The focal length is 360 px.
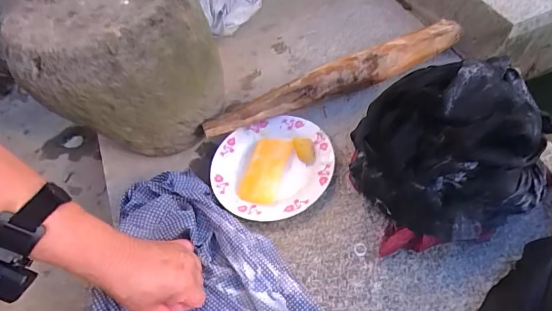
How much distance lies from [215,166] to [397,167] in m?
0.27

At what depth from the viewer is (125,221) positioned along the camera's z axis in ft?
1.48

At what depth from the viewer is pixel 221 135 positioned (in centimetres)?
57.1

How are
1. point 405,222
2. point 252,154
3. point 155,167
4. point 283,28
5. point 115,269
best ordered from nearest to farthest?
point 115,269, point 405,222, point 252,154, point 155,167, point 283,28

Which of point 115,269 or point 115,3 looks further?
point 115,3

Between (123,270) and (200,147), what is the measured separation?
24.3 centimetres

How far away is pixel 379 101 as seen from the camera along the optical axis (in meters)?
0.45

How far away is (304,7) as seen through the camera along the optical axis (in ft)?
2.50

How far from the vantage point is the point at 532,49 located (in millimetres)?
587

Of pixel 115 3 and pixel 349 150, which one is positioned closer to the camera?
pixel 115 3

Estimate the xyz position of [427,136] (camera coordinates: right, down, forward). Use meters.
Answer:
(0.159, -0.019, 0.366)

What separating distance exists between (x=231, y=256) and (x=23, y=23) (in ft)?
1.17

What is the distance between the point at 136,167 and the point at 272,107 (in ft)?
0.76

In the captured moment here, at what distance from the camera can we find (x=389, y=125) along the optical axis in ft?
1.32

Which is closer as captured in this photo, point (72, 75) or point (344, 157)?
point (72, 75)

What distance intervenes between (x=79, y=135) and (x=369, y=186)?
0.59 m

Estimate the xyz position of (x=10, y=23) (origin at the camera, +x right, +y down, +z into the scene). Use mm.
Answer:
(-303, -151, 482)

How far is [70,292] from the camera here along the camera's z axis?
0.61m

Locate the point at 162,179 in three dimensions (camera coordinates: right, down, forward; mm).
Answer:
(-145, 33, 500)

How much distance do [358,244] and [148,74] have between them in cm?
32.0

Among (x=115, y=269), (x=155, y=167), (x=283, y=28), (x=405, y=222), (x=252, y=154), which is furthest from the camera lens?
(x=283, y=28)

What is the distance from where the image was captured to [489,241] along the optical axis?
0.41 m

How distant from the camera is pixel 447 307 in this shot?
37.8cm
